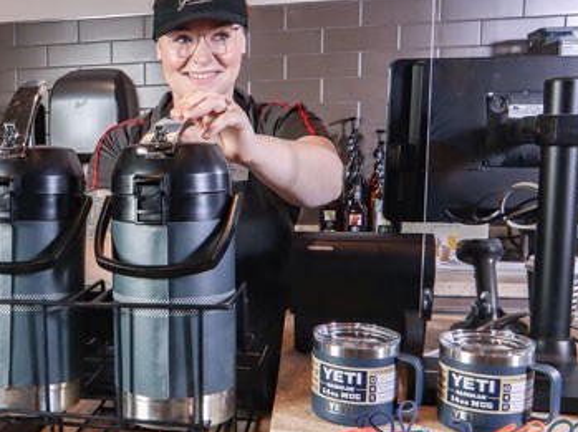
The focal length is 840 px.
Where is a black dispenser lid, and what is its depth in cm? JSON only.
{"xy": [174, 168], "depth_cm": 91.6}
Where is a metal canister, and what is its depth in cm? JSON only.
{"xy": [25, 264], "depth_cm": 95.7}
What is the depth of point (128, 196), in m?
0.93
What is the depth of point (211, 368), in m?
0.95
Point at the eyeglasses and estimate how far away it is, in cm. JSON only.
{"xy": [192, 40], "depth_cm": 177.8}
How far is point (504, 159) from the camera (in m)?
1.32
